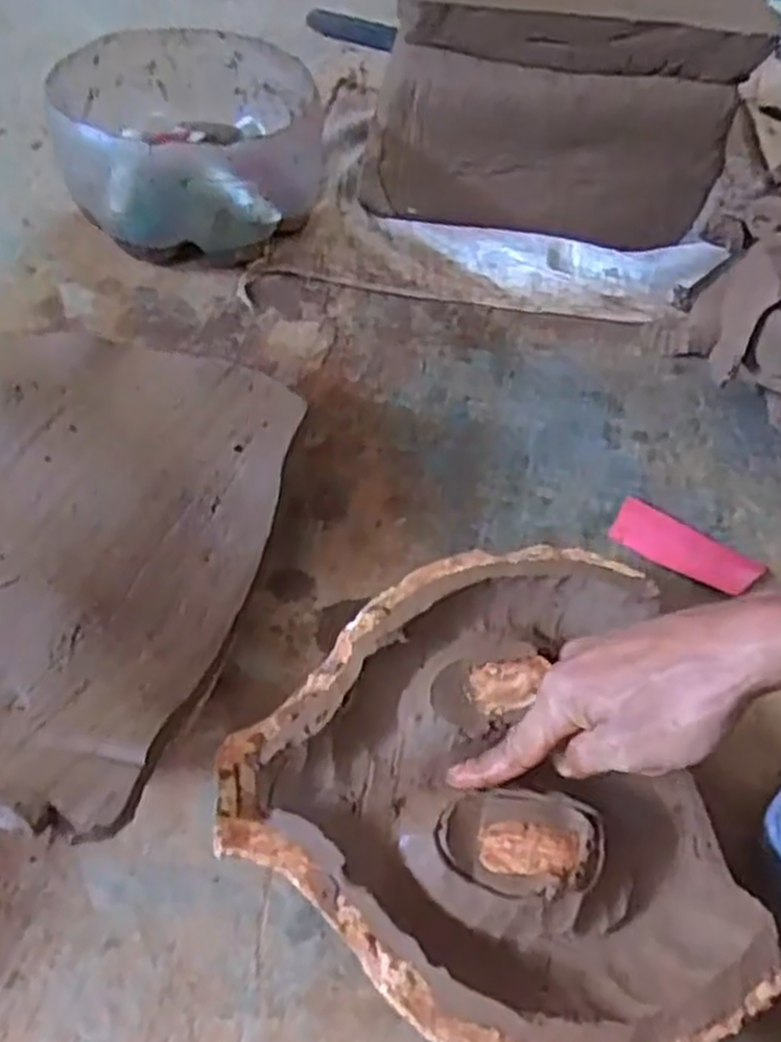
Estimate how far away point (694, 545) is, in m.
0.61
